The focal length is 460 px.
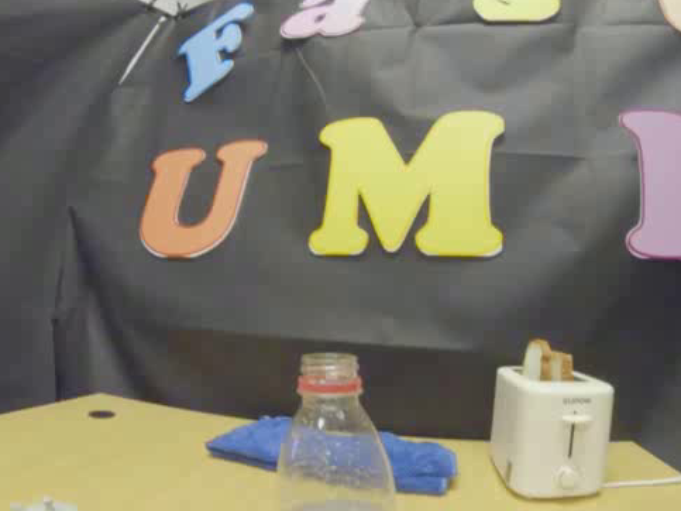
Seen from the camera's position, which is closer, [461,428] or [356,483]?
[356,483]

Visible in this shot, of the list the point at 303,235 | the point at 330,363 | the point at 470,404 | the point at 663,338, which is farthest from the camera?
the point at 303,235

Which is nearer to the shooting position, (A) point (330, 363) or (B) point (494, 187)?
(A) point (330, 363)

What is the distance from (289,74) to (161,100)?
1.543 ft

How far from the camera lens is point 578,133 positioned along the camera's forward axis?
27.33 inches

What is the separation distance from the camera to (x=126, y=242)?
3.640 feet

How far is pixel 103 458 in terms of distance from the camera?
1.785ft

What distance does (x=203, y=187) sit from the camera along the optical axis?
1.053 meters

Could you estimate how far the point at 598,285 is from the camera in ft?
2.058

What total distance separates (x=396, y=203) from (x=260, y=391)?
0.484 m

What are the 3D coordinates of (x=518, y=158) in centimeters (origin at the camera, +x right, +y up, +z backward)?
(29.5, 19.9, -73.4)

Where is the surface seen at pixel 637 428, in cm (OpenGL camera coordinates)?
(48.5, -31.5, -58.5)

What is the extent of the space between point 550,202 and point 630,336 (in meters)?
0.282

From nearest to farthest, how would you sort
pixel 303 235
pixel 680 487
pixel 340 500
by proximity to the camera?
pixel 340 500, pixel 680 487, pixel 303 235

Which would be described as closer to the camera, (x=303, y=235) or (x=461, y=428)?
(x=461, y=428)

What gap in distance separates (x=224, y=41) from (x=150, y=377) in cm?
108.4

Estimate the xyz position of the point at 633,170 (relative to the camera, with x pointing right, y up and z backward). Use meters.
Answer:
(0.459, 0.179, -0.622)

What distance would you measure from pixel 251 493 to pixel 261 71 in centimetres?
107.2

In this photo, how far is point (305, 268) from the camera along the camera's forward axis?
0.873 m

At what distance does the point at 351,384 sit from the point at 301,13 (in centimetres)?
126.1

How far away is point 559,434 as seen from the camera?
0.430 metres

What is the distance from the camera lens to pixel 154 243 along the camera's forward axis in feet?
3.504

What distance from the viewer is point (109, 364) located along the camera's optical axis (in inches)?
42.23
